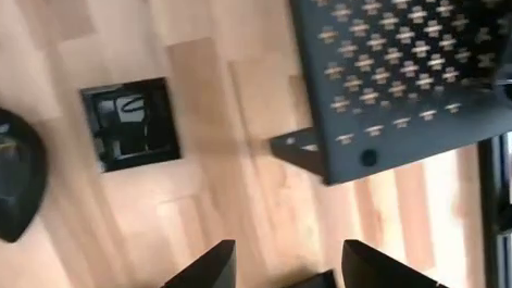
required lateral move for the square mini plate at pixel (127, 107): Left
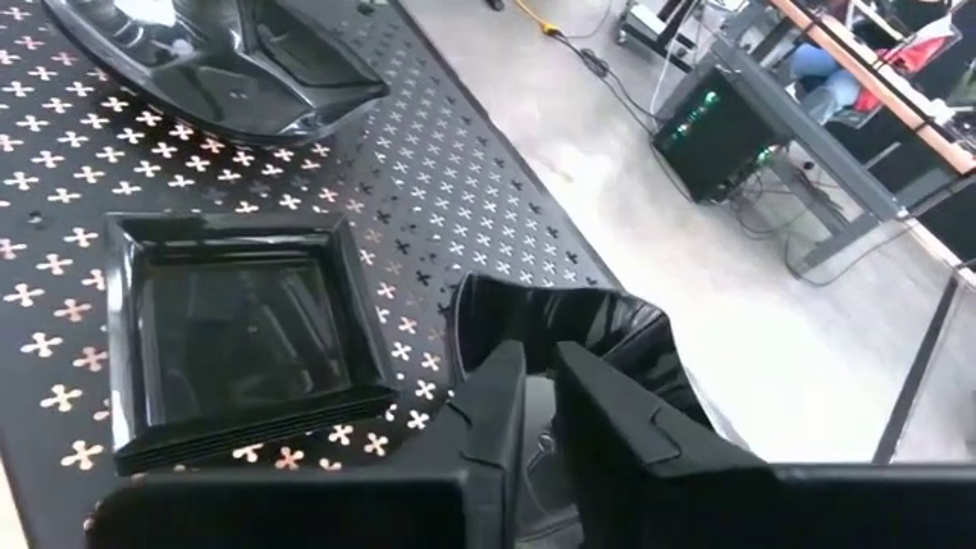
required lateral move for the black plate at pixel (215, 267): Left
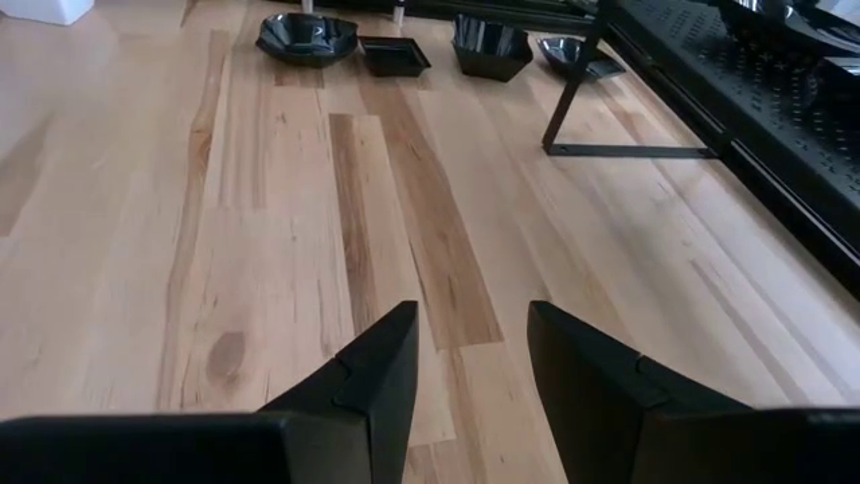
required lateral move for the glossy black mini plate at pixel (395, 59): Left
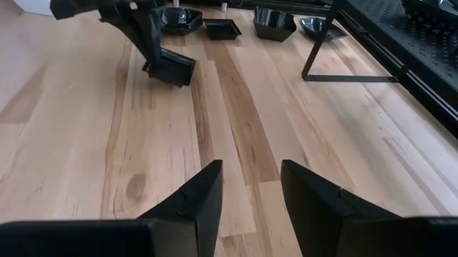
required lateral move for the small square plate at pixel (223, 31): Left
